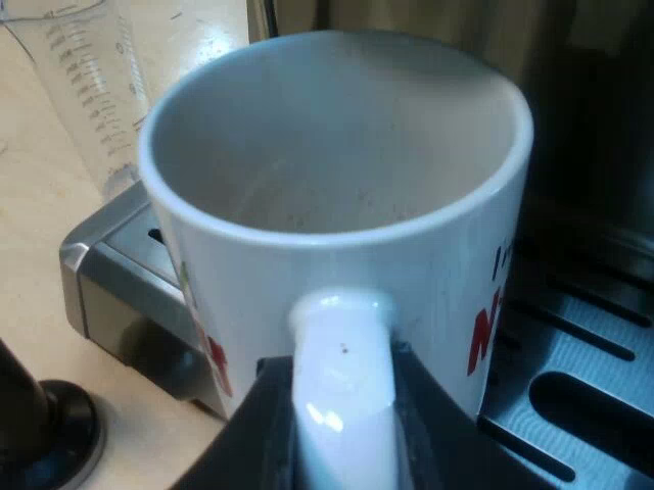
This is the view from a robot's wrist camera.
The camera sees the point at (145, 423) at a depth of 0.255 meters.
The camera sees the point at (207, 88) at a depth of 0.150 meters.
The camera sees the point at (341, 458) at a depth of 0.088 meters.
The camera sees the point at (24, 380) at a depth of 0.222 meters.
